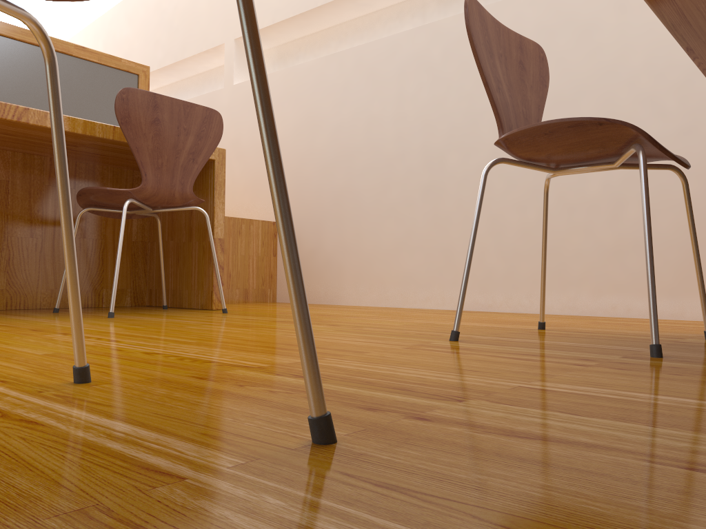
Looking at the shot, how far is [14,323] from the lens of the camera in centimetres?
151

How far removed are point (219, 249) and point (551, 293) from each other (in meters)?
1.23

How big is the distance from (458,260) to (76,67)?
1678mm

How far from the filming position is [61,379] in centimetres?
68

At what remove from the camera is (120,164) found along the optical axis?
2385 mm

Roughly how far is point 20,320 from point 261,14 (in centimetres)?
228

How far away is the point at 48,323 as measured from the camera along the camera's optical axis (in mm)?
1525

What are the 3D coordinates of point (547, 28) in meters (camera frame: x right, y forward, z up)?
(0.72, 2.25, 0.87)

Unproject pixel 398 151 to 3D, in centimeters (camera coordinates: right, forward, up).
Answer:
(20, 267, 49)

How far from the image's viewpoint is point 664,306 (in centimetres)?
197

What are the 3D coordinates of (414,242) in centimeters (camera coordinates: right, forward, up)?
(26, 261, 9)

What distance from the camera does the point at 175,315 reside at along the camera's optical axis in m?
1.93

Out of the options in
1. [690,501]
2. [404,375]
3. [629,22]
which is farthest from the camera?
[629,22]

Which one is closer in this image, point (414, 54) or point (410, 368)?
point (410, 368)

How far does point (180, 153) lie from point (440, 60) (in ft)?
3.91

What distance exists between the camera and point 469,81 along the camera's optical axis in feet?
8.05

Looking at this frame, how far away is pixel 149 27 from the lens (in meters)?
4.01

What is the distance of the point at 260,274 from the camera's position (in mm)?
3072

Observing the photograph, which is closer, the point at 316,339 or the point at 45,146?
the point at 316,339

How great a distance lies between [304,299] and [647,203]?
778 mm

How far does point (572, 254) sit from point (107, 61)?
6.42ft

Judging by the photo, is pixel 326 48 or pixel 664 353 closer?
pixel 664 353

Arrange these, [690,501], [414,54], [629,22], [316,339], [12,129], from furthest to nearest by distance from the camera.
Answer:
1. [414,54]
2. [629,22]
3. [12,129]
4. [316,339]
5. [690,501]
